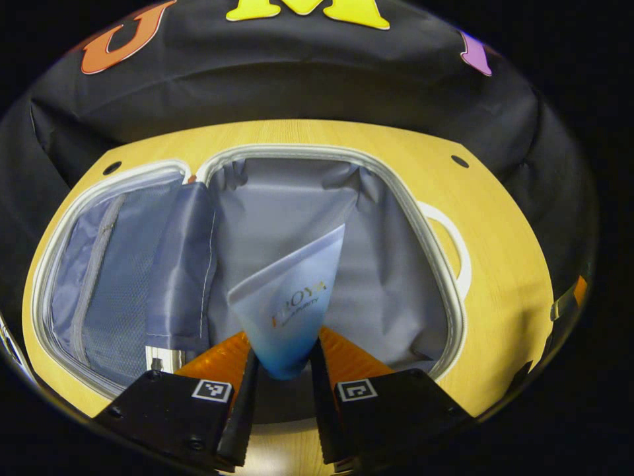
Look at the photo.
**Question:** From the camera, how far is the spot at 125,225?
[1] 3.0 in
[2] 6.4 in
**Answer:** [2] 6.4 in

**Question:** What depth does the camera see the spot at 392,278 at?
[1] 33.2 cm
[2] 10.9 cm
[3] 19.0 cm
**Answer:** [3] 19.0 cm

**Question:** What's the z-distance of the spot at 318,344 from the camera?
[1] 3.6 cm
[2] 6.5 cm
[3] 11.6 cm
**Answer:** [3] 11.6 cm

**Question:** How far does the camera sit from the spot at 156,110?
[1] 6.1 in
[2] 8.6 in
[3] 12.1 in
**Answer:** [3] 12.1 in

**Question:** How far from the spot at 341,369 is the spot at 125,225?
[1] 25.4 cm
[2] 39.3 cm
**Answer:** [1] 25.4 cm

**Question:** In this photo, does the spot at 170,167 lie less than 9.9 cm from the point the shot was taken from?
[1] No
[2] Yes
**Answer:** [1] No

